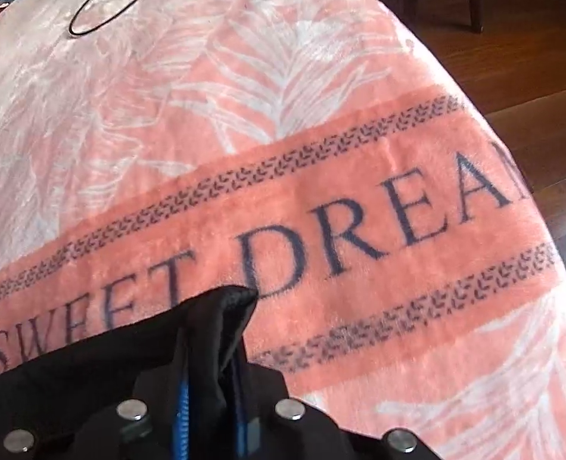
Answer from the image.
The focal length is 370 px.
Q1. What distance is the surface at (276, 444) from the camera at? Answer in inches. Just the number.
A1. 2.8

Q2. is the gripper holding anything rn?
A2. I can't tell for sure, since a black fabric-like piece with blue edging sits at the gripper but it may be part of it.

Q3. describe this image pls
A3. A pink blanket with white leaf patterns and dark lettering is spread out over a wooden floor area, with a black device with silver fasteners in the foreground.

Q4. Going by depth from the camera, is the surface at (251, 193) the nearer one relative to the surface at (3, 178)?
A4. yes

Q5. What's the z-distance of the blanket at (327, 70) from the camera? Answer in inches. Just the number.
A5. 9.6

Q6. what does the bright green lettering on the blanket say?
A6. The lettering is dark blue-grey, not green, and it reads "SWEET DREA" before it's cut off from view.

